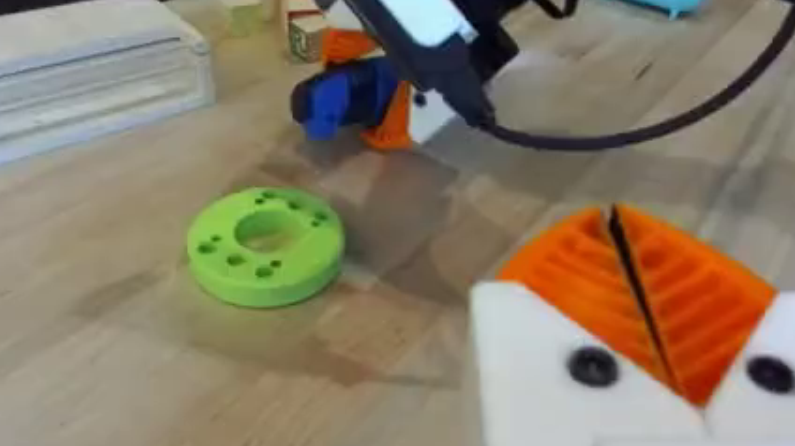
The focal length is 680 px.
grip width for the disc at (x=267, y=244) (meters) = 0.09
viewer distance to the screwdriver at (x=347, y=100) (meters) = 0.47
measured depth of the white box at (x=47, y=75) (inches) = 18
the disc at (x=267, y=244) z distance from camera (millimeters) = 409
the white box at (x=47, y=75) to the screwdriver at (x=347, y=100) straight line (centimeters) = 21
